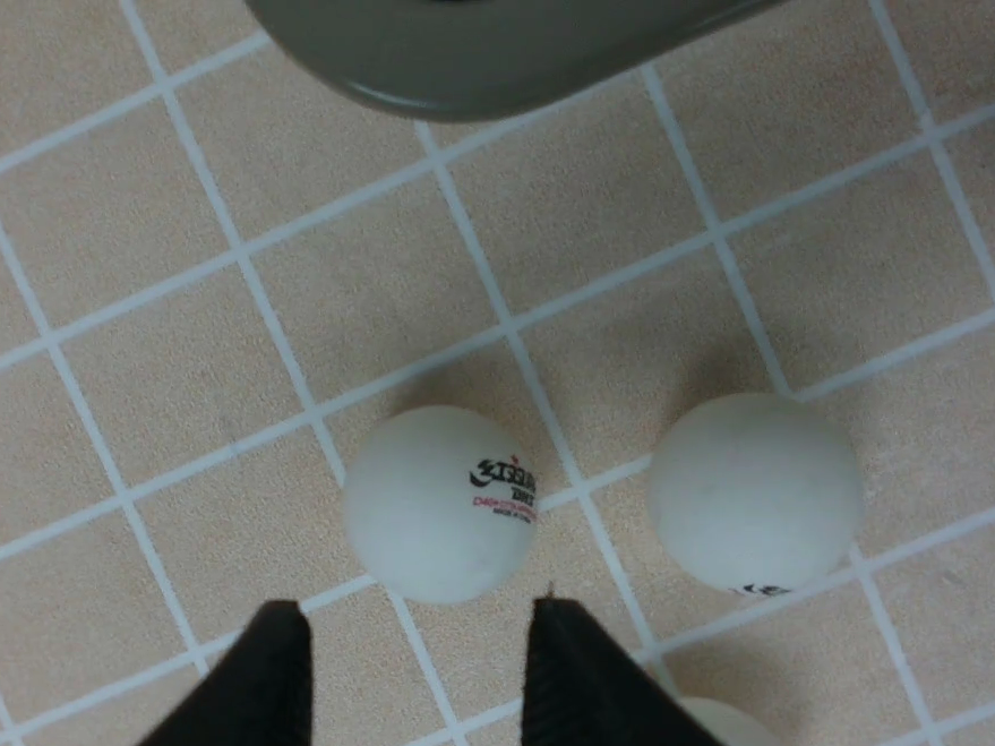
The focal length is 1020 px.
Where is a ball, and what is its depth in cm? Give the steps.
Pixel: (438, 479)
Opposite edges: (439, 406), (439, 603)
Span in the image = 603 - 406 = 197 px
Actual span ≈ 3.9 cm
Distance = focal length · actual span / span in the image = 1020 · 3.9 / 197 = 20.2 cm
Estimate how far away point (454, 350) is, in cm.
23.0
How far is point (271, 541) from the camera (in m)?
0.24
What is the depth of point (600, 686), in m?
0.09
